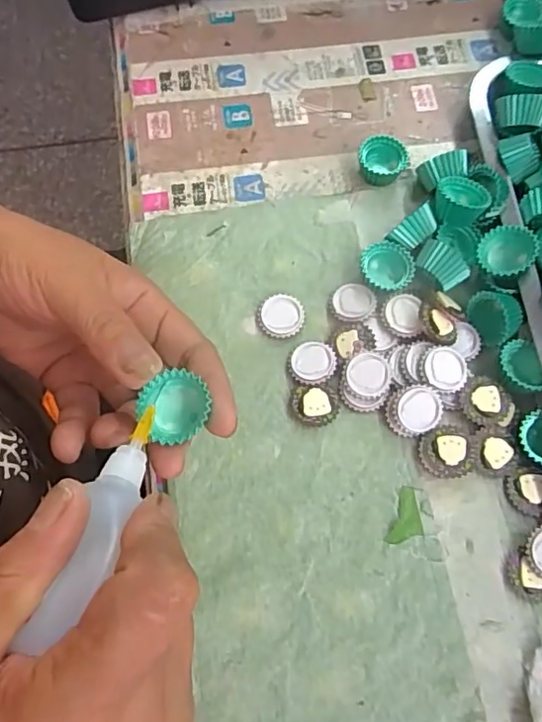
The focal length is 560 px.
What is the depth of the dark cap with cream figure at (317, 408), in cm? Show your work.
Opposite edges: (289, 405), (339, 405)
True span ≈ 2.9 cm
Span in pixels = 339 - 289 = 50 px
Distance from the camera = focal length × true span / span in pixels = 560 × 2.9 / 50 = 32.5 cm
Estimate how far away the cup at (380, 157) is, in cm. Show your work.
Opposite edges: (357, 159), (409, 159)
True span ≈ 3.4 cm
Span in pixels = 409 - 357 = 52 px
Distance from the camera = focal length × true span / span in pixels = 560 × 3.4 / 52 = 36.6 cm
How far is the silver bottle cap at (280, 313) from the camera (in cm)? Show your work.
Opposite edges: (255, 316), (305, 316)
True span ≈ 3.0 cm
Span in pixels = 305 - 255 = 50 px
Distance from the camera = focal length × true span / span in pixels = 560 × 3.0 / 50 = 33.6 cm
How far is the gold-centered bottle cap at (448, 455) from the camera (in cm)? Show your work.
Opposite edges: (416, 452), (472, 452)
True span ≈ 3.1 cm
Span in pixels = 472 - 416 = 56 px
Distance from the camera = focal length × true span / span in pixels = 560 × 3.1 / 56 = 31.0 cm
